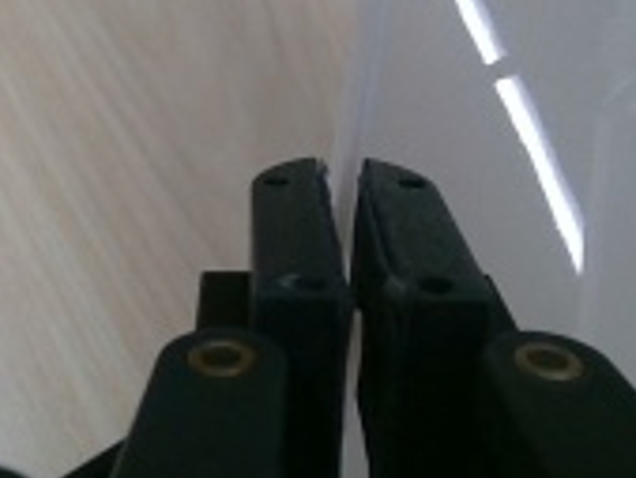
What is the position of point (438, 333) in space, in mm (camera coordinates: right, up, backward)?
(11, -8, -75)

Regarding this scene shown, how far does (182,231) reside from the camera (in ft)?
0.56

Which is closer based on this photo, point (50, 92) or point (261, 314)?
point (261, 314)

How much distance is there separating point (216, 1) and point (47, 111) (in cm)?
4.5

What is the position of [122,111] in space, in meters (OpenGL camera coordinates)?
(-0.042, 0.027, -0.171)

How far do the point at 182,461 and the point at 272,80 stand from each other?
0.434 feet

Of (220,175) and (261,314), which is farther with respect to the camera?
(220,175)

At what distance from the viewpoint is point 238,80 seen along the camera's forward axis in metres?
0.18

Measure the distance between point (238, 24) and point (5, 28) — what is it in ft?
0.17

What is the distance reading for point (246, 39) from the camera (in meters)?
0.18

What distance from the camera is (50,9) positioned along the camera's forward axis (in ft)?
0.56

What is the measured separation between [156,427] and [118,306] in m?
0.11

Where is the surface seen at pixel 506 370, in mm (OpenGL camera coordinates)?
(16, -11, -71)

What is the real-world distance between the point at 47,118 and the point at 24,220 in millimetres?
22

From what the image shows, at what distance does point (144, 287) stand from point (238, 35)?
6.0 cm

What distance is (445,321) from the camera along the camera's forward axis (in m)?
0.07

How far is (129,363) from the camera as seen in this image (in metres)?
0.17

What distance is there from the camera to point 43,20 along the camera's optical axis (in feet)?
0.56

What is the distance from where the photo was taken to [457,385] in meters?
0.08

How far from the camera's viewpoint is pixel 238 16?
7.12 inches
